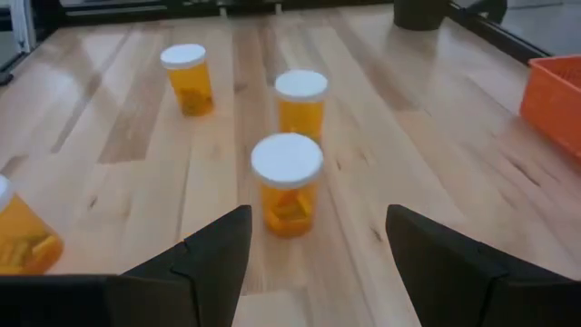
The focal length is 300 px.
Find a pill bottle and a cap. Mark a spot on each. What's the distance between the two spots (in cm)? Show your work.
Pill bottle: pixel (287, 153), depth ~ 19.0 cm
Cap: pixel (301, 85), depth ~ 24.8 cm
Gap in the image plane ~ 6.1 cm
Depth gap = 24.8 - 19.0 = 5.8 cm
Straight-line distance = sqrt(gap in the image plane**2 + depth gap**2) = sqrt(6.1**2 + 5.8**2) = 8.4 cm
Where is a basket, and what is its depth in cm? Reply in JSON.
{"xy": [551, 101], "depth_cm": 27.5}
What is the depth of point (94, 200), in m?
0.25
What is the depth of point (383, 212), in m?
0.23
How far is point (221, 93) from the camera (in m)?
0.37
